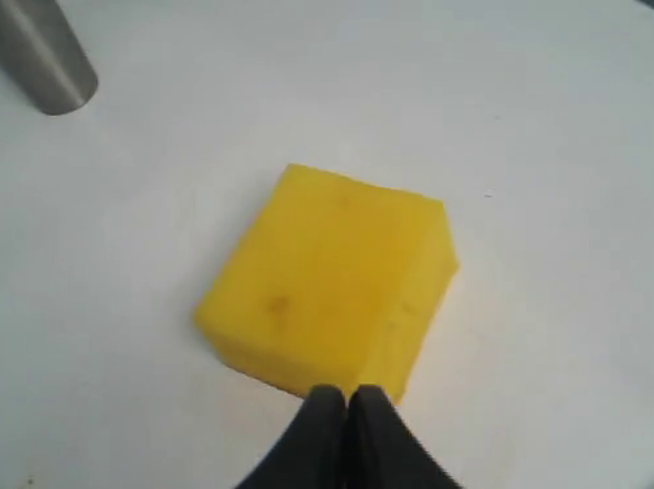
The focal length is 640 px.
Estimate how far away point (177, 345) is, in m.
0.41
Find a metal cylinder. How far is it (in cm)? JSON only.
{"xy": [34, 51], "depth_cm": 49.9}
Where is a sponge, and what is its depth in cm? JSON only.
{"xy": [326, 281], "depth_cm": 33.5}
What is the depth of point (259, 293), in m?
0.34
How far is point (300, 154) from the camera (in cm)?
47.9
